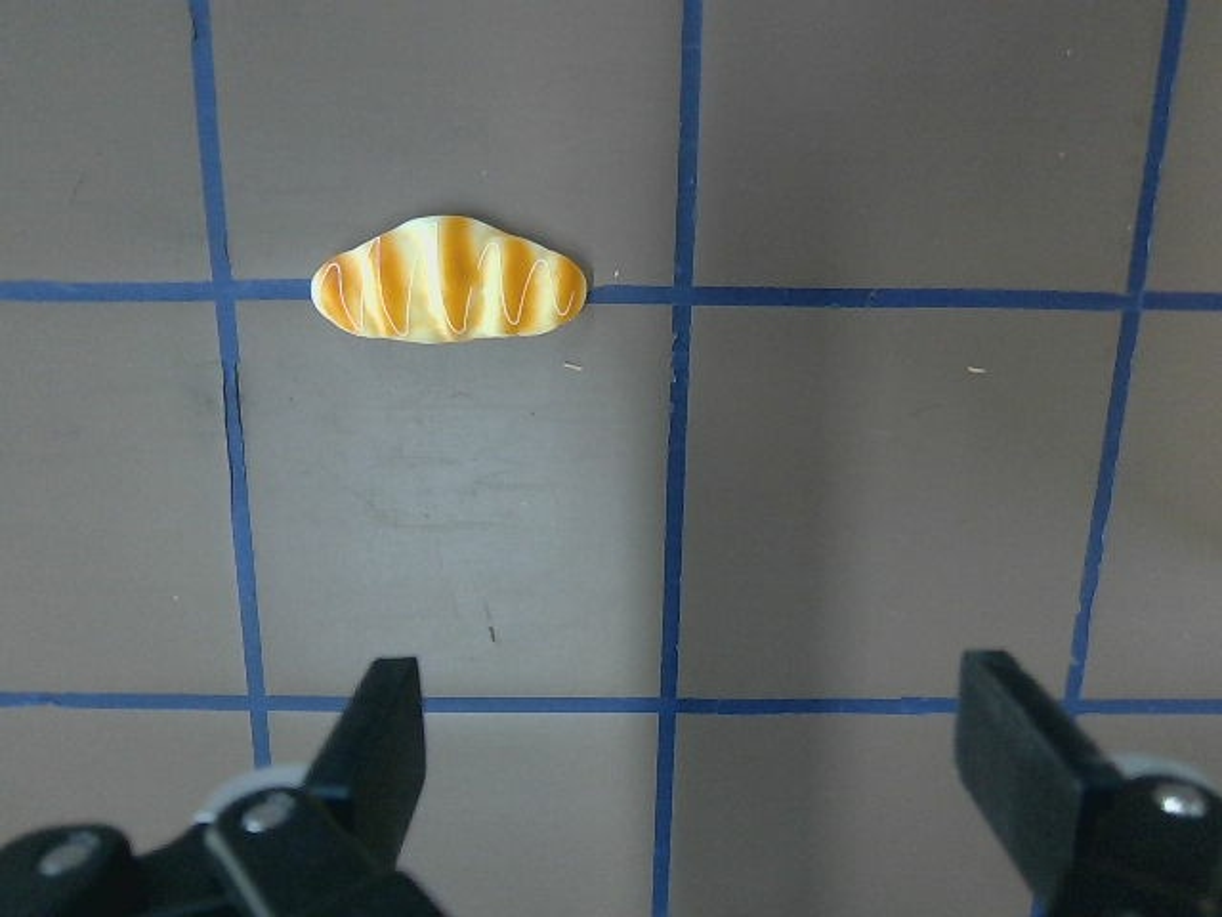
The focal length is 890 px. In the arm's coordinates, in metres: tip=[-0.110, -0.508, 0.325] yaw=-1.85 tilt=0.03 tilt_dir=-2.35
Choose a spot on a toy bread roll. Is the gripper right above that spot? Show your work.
Toy bread roll: at (451, 281)
Going straight down, the gripper lands at: (643, 392)
Offset right in the image: about -0.092 m
Offset up in the image: about 0.061 m
Image right, in the arm's axes = (cos(yaw), sin(yaw)) = (cos(-1.85), sin(-1.85)) = (-0.276, -0.961)
Image up, in the arm's axes = (-sin(yaw), cos(yaw)) = (0.961, -0.276)
Move = offset right * image right + offset up * image up = -0.092 * (-0.276, -0.961) + 0.061 * (0.961, -0.276) = (0.084, 0.072) m
Goal = tip + move = (-0.110, -0.508) + (0.084, 0.072) = (-0.026, -0.436) m
Distance to move = sqrt(0.084^2 + 0.072^2) = 0.111 m
Lined up (within 0.02 m)? 0.111 >= 0.02, so no
